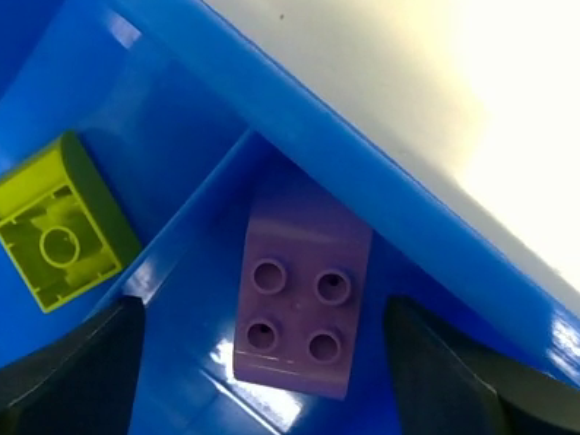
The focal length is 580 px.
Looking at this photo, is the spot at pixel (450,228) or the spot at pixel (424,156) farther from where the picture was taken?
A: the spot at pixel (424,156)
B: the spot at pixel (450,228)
A
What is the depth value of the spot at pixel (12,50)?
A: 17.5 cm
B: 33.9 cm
A
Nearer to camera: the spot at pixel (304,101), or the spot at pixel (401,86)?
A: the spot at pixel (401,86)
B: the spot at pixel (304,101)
B
